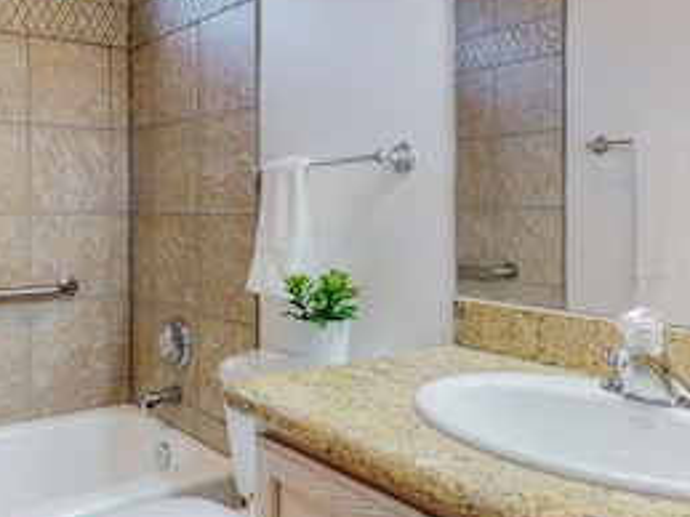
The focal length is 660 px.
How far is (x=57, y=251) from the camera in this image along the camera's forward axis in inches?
90.8

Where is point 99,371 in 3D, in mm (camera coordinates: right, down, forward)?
(-954, 429, 2466)

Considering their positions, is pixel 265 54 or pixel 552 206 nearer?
pixel 552 206

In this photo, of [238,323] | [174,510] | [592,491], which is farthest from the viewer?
[238,323]

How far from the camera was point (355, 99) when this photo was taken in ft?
5.20

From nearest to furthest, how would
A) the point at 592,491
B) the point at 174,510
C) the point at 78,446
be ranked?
the point at 592,491
the point at 174,510
the point at 78,446

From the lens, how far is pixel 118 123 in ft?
7.94

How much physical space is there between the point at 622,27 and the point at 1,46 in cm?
192

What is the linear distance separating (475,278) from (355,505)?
0.63 metres

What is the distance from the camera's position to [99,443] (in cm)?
238

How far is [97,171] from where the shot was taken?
7.81 ft

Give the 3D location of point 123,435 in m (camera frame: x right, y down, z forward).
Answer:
(-0.83, 0.64, 2.40)

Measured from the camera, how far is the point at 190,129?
2.13 m

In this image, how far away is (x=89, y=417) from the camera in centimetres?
237

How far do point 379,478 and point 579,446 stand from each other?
37 cm

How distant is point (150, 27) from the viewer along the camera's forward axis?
228cm

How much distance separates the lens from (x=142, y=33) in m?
2.33

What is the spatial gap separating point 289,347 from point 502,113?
810 mm

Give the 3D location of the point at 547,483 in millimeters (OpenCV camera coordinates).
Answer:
(189, 218, 738)

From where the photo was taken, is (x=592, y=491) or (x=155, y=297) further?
(x=155, y=297)

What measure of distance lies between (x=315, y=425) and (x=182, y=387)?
1463 mm

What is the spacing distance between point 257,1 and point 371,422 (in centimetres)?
136

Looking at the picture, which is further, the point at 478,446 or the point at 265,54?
the point at 265,54
